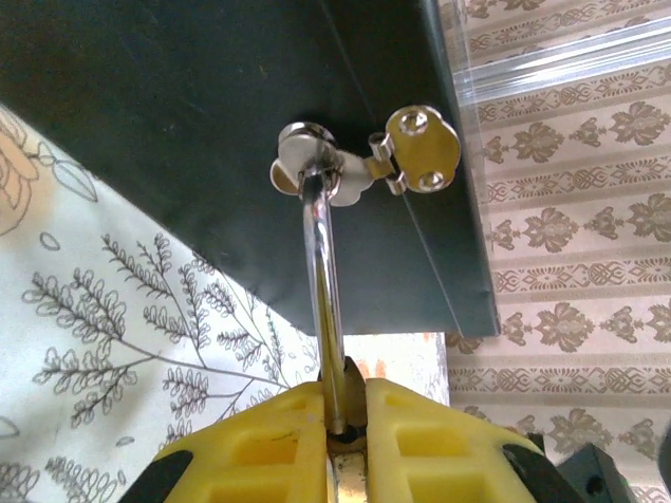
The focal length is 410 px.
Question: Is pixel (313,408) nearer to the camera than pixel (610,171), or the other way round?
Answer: Pixel (313,408)

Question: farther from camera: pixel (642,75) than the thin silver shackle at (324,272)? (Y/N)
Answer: Y

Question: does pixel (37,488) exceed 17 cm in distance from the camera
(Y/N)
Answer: N

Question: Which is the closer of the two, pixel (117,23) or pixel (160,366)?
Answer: Pixel (117,23)

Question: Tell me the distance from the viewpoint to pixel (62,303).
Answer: 9.0 cm

